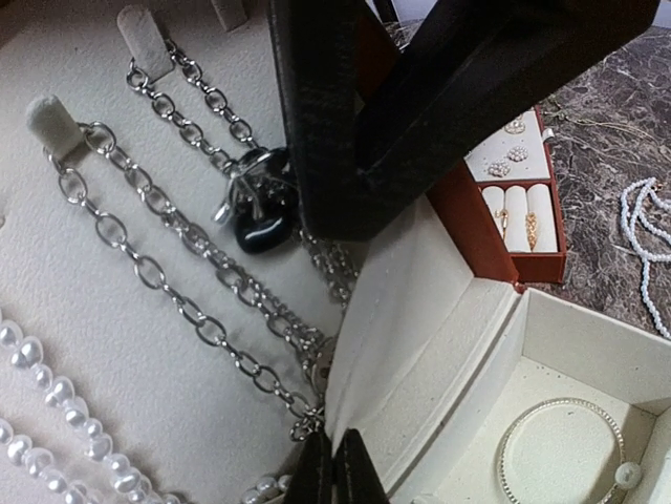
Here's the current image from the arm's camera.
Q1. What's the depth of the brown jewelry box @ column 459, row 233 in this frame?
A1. 11 cm

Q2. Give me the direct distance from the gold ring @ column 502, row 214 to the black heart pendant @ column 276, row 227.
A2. 16 cm

